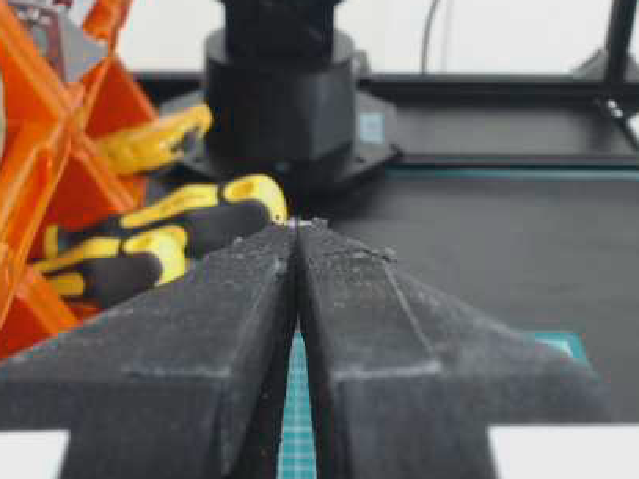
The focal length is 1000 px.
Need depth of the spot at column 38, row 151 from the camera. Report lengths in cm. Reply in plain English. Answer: 32.7 cm, roughly.
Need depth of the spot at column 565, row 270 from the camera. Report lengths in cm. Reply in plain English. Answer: 74.1 cm, roughly.
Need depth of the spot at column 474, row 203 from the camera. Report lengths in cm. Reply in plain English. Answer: 82.4 cm, roughly.
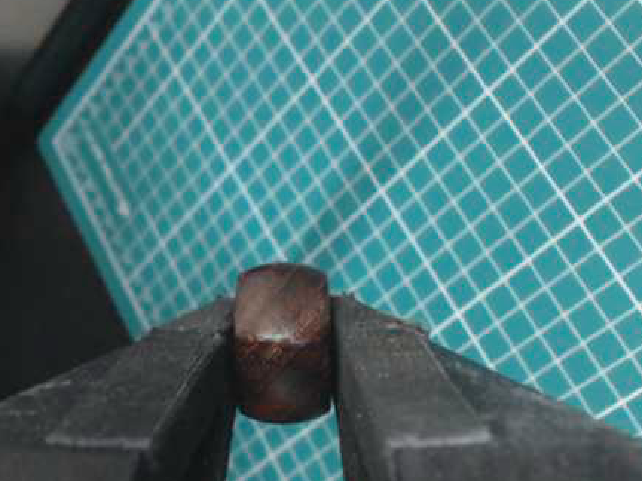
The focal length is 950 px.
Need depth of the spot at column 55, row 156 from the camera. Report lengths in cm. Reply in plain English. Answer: 44.2 cm, roughly.
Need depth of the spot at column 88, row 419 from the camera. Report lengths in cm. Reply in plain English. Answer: 8.9 cm, roughly.
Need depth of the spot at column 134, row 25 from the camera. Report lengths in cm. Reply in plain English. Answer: 40.7 cm, roughly.
